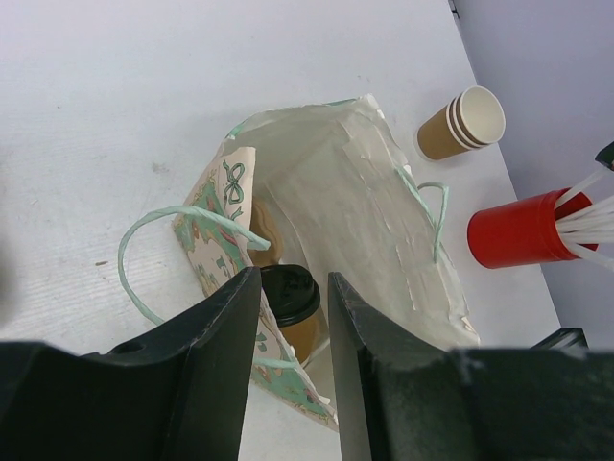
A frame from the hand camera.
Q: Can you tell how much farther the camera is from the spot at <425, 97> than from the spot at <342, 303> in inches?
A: 22.0
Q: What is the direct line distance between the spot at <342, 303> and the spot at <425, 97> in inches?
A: 25.5
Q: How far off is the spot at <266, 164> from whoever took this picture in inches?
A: 14.2
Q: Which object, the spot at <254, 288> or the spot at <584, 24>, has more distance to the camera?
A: spot at <584, 24>
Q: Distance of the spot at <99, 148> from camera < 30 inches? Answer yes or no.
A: yes
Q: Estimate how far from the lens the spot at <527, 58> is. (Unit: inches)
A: 27.1
